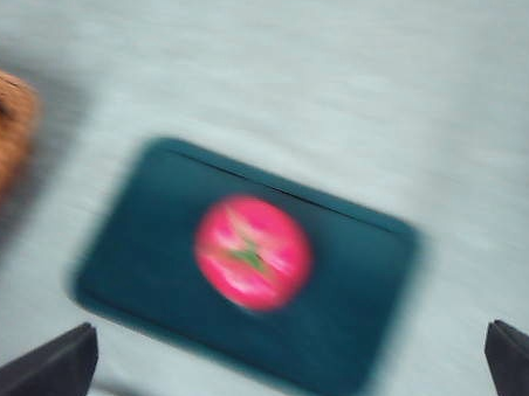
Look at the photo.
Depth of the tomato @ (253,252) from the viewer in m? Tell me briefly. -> I'd say 0.370 metres.
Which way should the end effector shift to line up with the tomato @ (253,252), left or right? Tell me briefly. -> left
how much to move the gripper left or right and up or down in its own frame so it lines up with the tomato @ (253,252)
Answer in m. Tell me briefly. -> You'd move 0.027 metres to the left and 0.089 metres down.
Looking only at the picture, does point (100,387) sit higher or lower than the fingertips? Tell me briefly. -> Point (100,387) is lower in the picture.
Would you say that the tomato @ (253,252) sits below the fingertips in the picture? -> No.
